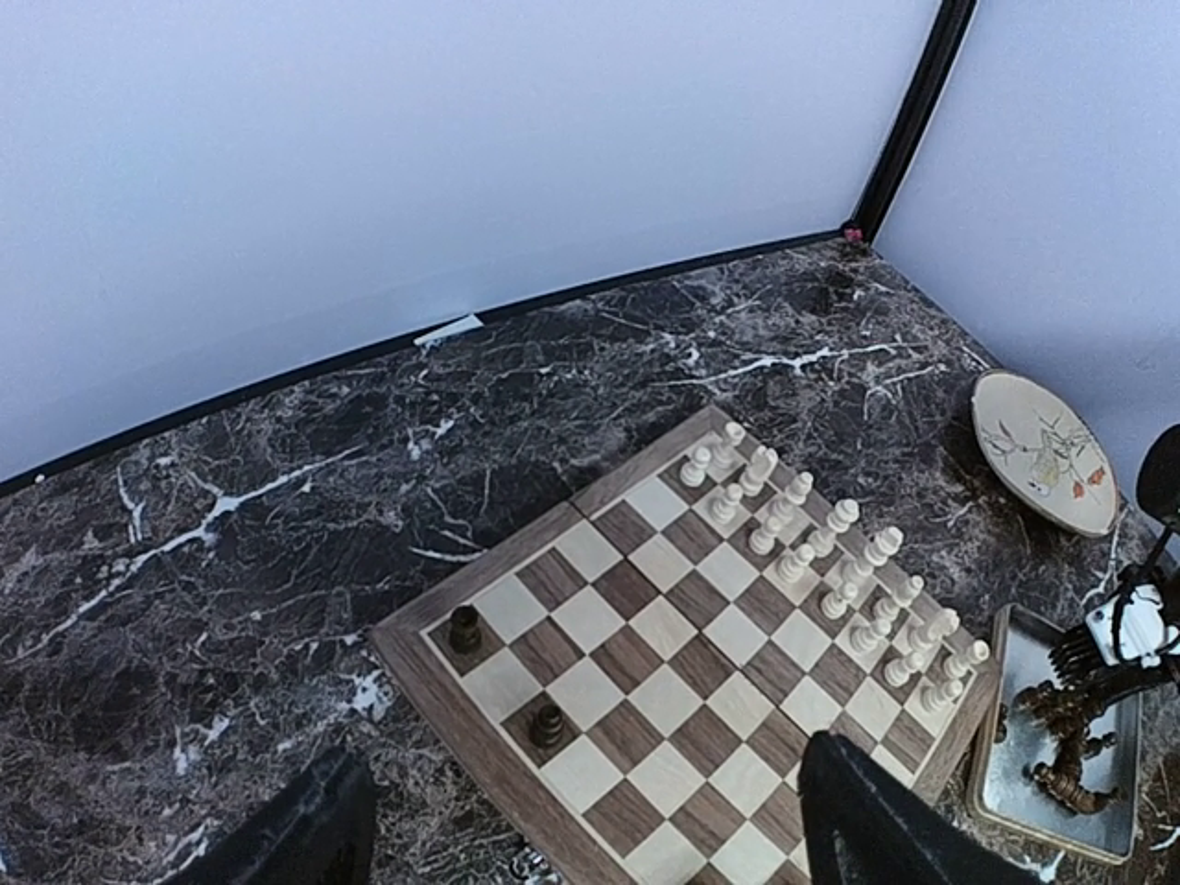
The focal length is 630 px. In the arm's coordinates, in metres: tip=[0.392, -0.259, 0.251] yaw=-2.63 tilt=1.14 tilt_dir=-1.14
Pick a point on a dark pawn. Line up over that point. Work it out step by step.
Dark pawn: pixel (465, 618)
Spot straight below the gripper: (514, 862)
Error right in the image ≈ -0.029 m
Error up in the image ≈ 0.112 m
Image right, in the arm's axes = (cos(yaw), sin(yaw)) = (cos(-2.63), sin(-2.63)) = (-0.872, -0.490)
Image up, in the arm's axes = (-sin(yaw), cos(yaw)) = (0.490, -0.872)
Move = error right × image right + error up × image up = -0.029 × (-0.872, -0.490) + 0.112 × (0.490, -0.872) = (0.080, -0.083) m
Goal = tip + move = (0.392, -0.259) + (0.080, -0.083) = (0.472, -0.342) m
Distance to move = √(0.080² + (-0.083)²) = 0.115 m
Lined up before moving (within 0.02 m)? 0.115 ≥ 0.02, so no
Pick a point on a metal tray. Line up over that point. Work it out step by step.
Metal tray: pixel (1002, 793)
Spot straight below the gripper: (514, 862)
Error right in the image ≈ 0.314 m
Error up in the image ≈ 0.006 m
Image right, in the arm's axes = (cos(yaw), sin(yaw)) = (cos(-2.63), sin(-2.63)) = (-0.872, -0.490)
Image up, in the arm's axes = (-sin(yaw), cos(yaw)) = (0.490, -0.872)
Move = error right × image right + error up × image up = 0.314 × (-0.872, -0.490) + 0.006 × (0.490, -0.872) = (-0.271, -0.159) m
Goal = tip + move = (0.392, -0.259) + (-0.271, -0.159) = (0.121, -0.418) m
Distance to move = √((-0.271)² + (-0.159)²) = 0.314 m
Lined up before moving (within 0.02 m)? 0.314 ≥ 0.02, so no
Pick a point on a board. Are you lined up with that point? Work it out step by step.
Board: pixel (633, 613)
Spot straight below the gripper: (514, 862)
Error right in the image ≈ 0.061 m
Error up in the image ≈ 0.135 m
Image right, in the arm's axes = (cos(yaw), sin(yaw)) = (cos(-2.63), sin(-2.63)) = (-0.872, -0.490)
Image up, in the arm's axes = (-sin(yaw), cos(yaw)) = (0.490, -0.872)
Move = error right × image right + error up × image up = 0.061 × (-0.872, -0.490) + 0.135 × (0.490, -0.872) = (0.013, -0.148) m
Goal = tip + move = (0.392, -0.259) + (0.013, -0.148) = (0.405, -0.407) m
Distance to move = √(0.013² + (-0.148)²) = 0.149 m
Lined up (within 0.02 m)? 0.149 ≥ 0.02, so no
